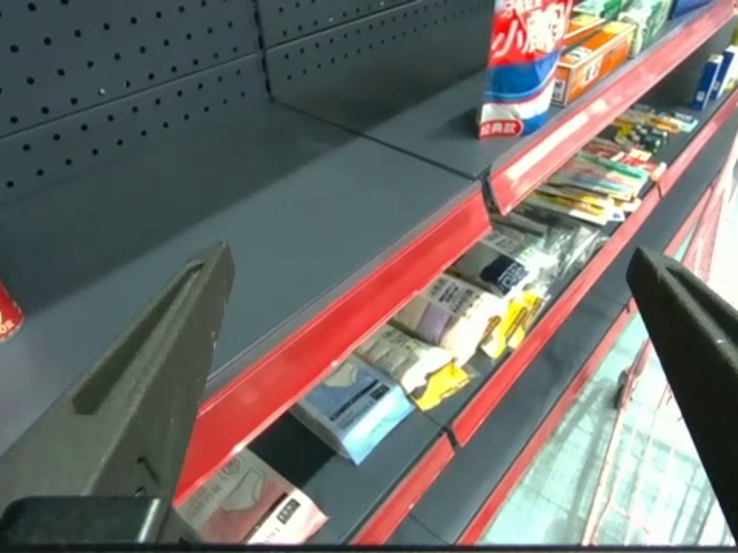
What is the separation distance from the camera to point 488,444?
112.2 centimetres

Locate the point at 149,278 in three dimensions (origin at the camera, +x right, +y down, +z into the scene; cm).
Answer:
(-16.0, 0.2, 37.8)

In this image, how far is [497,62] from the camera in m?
0.447

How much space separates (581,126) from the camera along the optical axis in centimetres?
56.0

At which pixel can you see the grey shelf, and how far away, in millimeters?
[289,200], 446 millimeters

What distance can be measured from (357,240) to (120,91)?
300 mm

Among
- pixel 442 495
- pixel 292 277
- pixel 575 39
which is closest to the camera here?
pixel 292 277

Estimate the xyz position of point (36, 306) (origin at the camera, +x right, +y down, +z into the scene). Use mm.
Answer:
(-233, 21, 365)

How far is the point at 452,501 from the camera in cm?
103.9

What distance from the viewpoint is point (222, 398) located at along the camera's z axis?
0.998 feet

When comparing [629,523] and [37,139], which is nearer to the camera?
[37,139]

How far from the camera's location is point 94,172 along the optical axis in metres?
0.504

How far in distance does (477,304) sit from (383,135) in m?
0.374

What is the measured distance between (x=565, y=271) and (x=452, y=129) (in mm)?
521

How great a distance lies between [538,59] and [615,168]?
852 mm

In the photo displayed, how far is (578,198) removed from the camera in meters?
1.093

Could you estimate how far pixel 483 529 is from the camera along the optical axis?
1031mm
